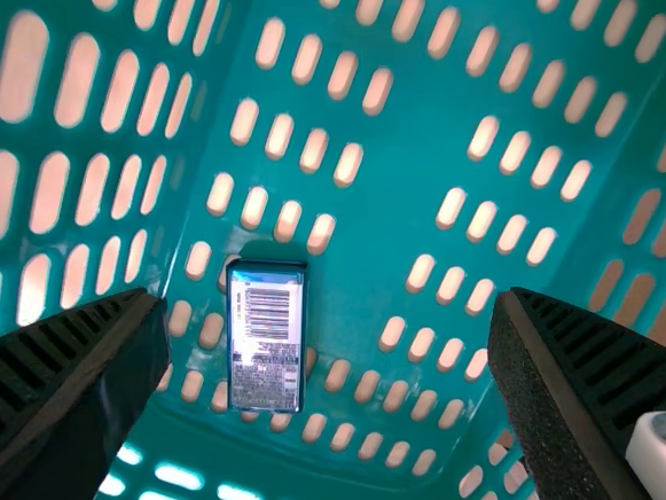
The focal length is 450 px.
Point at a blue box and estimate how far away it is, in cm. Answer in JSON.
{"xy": [267, 337], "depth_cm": 21.9}
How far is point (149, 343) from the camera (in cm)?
10.6
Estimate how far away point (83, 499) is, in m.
0.080
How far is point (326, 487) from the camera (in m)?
0.260
